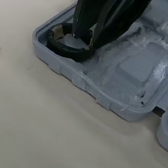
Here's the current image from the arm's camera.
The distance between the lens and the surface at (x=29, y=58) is 25.8 cm.
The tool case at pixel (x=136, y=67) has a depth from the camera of 26.2 cm.
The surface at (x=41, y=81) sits 24.5 cm from the camera.
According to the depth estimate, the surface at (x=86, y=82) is 22.7 cm from the camera.
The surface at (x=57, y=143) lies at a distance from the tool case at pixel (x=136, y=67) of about 10.1 cm.
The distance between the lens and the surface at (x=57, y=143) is 21.3 cm.
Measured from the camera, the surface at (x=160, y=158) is 21.8 cm away.
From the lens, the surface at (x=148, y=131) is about 23.1 cm away.
